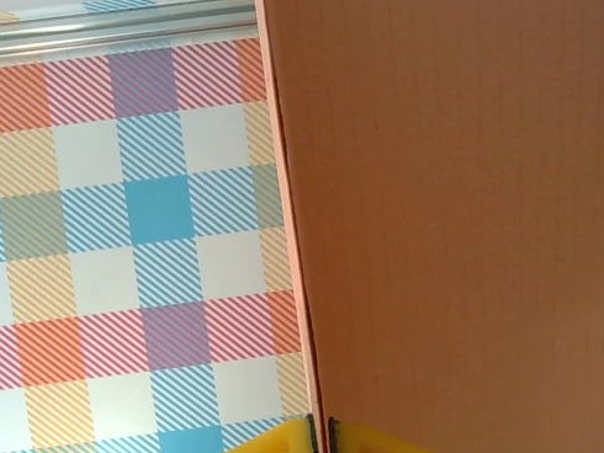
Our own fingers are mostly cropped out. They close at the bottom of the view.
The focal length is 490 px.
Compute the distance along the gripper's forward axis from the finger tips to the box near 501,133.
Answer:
Something like 1.7 inches.
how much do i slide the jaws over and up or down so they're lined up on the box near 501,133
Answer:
Shift 1.5 inches right and 2.0 inches up.
